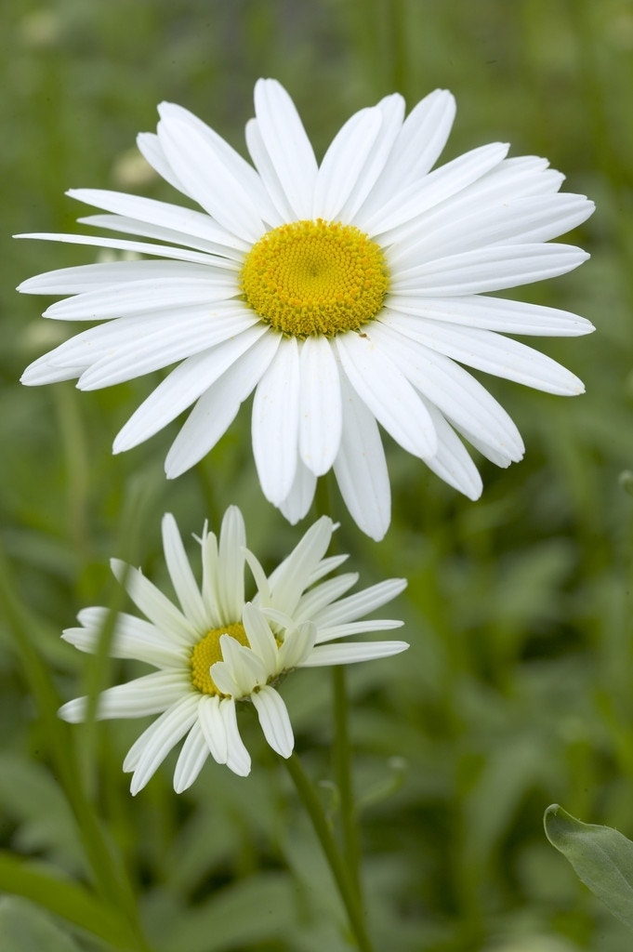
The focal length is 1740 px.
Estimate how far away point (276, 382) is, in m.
0.25
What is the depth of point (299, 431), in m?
0.24
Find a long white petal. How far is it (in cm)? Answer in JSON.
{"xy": [493, 315], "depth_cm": 25.2}
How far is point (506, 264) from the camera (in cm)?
25.4
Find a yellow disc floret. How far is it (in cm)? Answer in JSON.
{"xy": [314, 279], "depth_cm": 26.5}
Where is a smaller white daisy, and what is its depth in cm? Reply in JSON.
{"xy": [228, 643], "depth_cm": 23.1}
